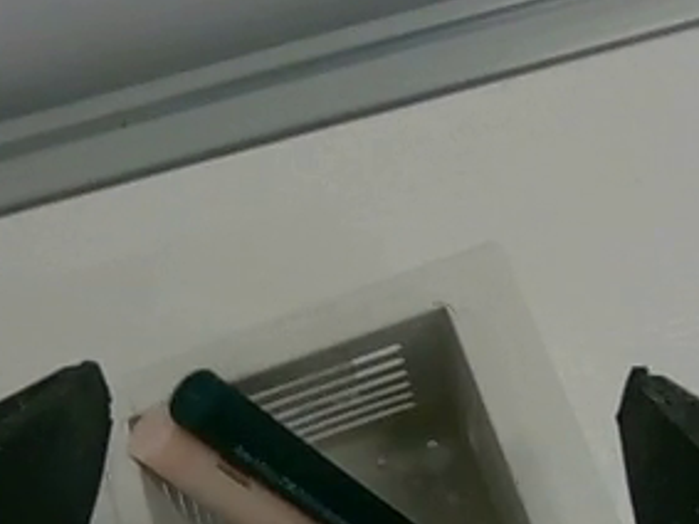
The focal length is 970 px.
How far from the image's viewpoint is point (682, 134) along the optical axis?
1.177 feet

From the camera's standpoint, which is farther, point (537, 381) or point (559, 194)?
point (559, 194)

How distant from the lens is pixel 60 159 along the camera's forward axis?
406 millimetres

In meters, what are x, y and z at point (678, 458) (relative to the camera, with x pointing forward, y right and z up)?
(0.117, 0.040, -0.024)

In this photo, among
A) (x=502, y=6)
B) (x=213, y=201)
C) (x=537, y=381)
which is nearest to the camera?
(x=537, y=381)

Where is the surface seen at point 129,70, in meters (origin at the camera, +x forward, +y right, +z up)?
(0.422, -0.094, 0.082)

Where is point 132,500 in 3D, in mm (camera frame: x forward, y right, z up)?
(205, -45, -50)

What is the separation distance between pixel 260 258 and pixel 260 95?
0.079 metres

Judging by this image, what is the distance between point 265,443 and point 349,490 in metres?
0.022

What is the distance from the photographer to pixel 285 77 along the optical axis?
0.409 metres

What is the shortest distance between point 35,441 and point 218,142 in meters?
0.281

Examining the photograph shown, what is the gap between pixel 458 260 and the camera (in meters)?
0.216

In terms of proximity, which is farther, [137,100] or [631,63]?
[137,100]

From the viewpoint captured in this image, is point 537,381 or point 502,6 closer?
point 537,381

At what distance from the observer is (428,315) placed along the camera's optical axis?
0.704 feet

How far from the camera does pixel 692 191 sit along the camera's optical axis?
13.78 inches

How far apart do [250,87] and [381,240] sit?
0.318 feet

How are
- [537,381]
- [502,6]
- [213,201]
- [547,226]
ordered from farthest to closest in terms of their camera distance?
[502,6], [213,201], [547,226], [537,381]

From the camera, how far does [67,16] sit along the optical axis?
0.390m

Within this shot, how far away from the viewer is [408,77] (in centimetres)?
39.5

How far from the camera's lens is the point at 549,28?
394 mm

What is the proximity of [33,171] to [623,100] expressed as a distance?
23.9 cm

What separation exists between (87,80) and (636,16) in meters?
0.232
